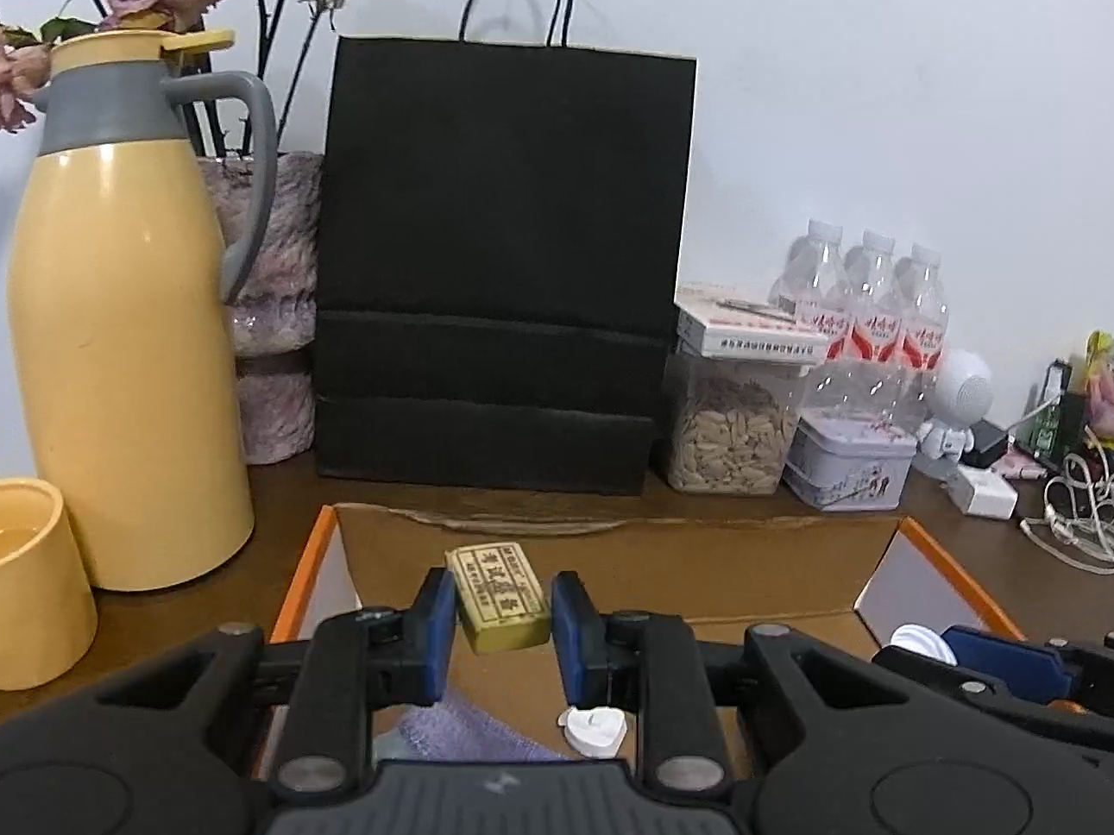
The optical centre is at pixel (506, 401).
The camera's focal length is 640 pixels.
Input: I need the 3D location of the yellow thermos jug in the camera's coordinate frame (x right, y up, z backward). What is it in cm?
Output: [-19.4, 4.4, -28.3]
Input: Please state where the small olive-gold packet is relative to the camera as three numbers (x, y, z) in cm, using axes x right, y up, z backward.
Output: [-0.1, -3.8, -14.9]
